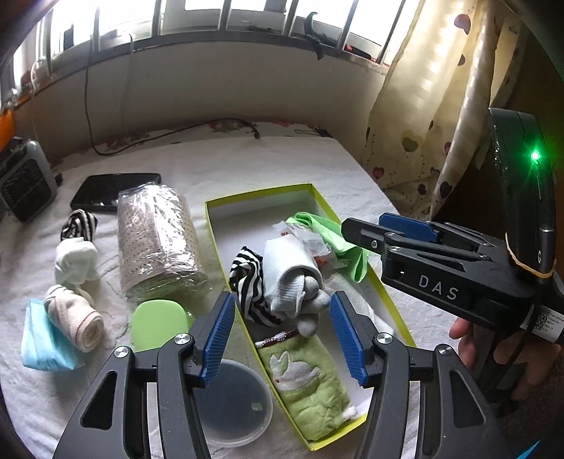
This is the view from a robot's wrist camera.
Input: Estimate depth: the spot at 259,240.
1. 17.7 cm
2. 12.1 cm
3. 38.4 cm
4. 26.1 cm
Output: 4
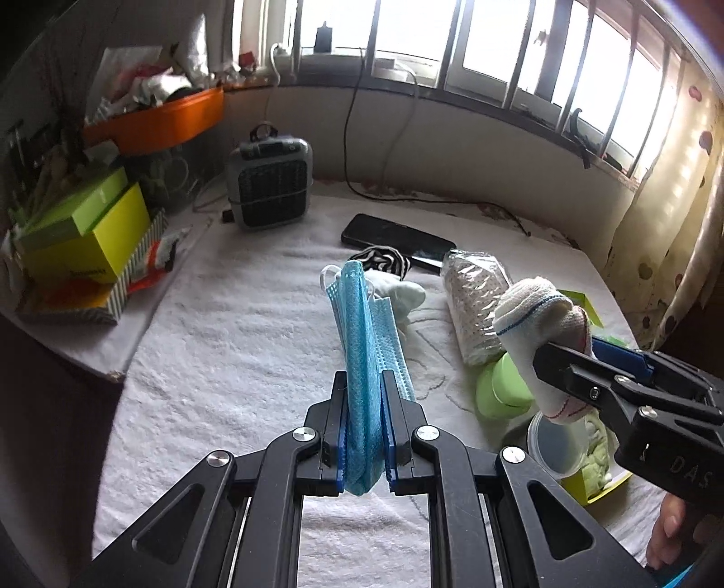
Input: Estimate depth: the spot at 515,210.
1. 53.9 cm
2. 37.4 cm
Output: 1
